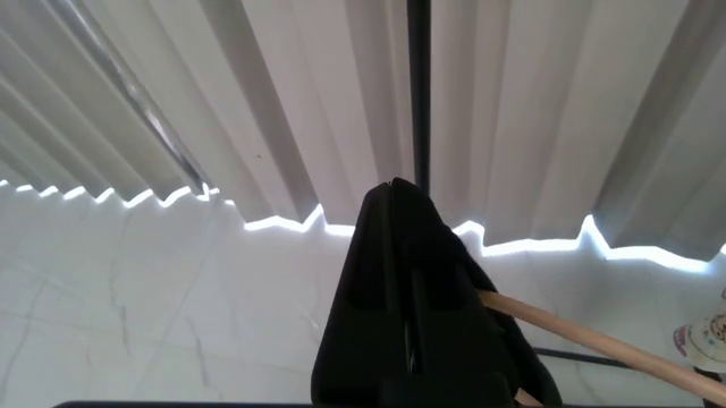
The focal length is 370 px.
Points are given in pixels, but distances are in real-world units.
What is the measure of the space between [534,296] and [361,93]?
2.757 ft

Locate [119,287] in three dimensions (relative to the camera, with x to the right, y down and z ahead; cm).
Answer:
(-93.6, 30.4, 141.4)

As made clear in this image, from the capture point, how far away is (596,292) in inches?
45.75

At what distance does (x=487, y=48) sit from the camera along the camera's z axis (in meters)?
0.81

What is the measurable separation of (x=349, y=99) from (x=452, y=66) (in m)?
0.26

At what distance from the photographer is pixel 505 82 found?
33.21 inches

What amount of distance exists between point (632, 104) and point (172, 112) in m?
1.21

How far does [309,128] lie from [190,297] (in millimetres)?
786

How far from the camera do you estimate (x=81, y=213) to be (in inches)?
64.86

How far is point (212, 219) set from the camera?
5.006 feet

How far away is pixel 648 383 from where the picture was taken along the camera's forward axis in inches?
39.30

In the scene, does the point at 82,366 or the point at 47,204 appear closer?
the point at 82,366

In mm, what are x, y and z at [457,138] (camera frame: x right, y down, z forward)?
(267, -195, 1031)

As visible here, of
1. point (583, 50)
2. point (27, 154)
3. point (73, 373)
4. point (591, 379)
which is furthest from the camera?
point (27, 154)

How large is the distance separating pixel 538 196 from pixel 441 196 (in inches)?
11.27

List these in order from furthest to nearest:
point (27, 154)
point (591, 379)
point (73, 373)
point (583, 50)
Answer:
point (27, 154) > point (73, 373) > point (591, 379) > point (583, 50)

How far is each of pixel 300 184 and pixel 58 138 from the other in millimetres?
982

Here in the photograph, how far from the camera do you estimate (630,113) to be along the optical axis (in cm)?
83.8

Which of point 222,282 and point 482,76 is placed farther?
point 222,282

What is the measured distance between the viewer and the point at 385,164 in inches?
44.34

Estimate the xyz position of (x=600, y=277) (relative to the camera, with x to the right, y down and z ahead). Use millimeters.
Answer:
(767, 220, 1183)

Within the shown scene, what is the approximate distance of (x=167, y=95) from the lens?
3.458 ft

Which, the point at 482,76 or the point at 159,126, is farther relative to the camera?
the point at 159,126
